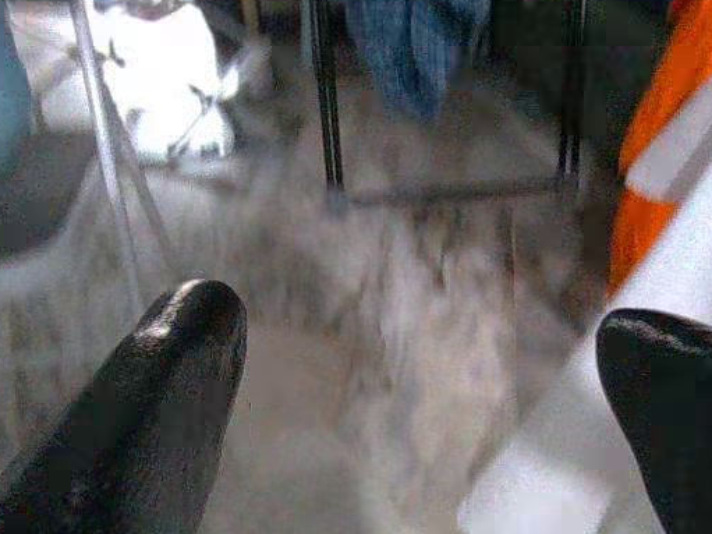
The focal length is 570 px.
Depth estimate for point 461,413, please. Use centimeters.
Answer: 88.9cm
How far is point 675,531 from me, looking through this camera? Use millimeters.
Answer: 73mm
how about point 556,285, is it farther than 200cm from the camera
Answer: no
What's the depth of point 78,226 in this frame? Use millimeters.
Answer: 669mm
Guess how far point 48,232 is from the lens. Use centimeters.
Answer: 63.3cm
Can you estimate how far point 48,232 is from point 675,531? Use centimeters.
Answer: 68.1cm
